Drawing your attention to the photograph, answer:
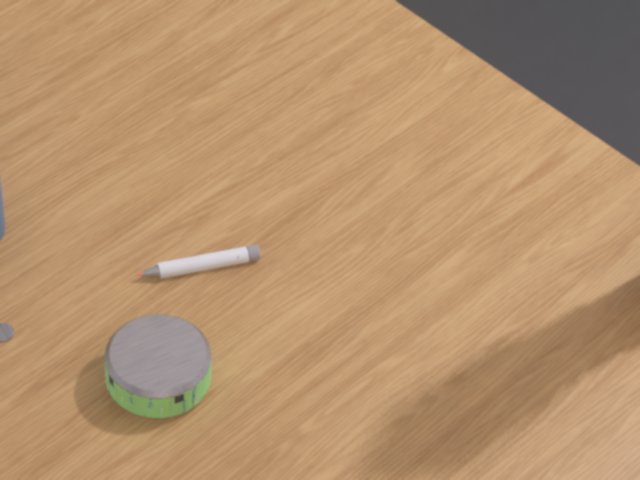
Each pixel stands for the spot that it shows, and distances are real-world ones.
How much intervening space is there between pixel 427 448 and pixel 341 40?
483 mm

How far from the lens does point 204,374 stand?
1426 millimetres

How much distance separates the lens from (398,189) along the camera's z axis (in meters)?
1.618

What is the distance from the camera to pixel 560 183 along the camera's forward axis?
1635 mm

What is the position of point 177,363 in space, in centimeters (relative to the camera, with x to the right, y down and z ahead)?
(-11.3, 9.8, 142.7)

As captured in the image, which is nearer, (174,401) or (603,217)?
(174,401)

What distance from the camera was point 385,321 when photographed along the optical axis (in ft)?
4.969

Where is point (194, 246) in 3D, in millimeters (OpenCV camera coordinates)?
(-108, 6, 1558)

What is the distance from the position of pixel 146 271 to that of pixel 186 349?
0.112m

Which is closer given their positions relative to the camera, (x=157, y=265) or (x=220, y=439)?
(x=220, y=439)

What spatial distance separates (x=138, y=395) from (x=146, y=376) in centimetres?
1.7

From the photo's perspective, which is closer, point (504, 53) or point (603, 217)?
point (603, 217)

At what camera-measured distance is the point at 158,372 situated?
4.660ft

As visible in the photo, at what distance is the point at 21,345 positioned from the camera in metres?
1.474

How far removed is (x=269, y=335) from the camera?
149.7cm

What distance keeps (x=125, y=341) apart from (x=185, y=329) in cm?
4.9

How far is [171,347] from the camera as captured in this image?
1.438 meters
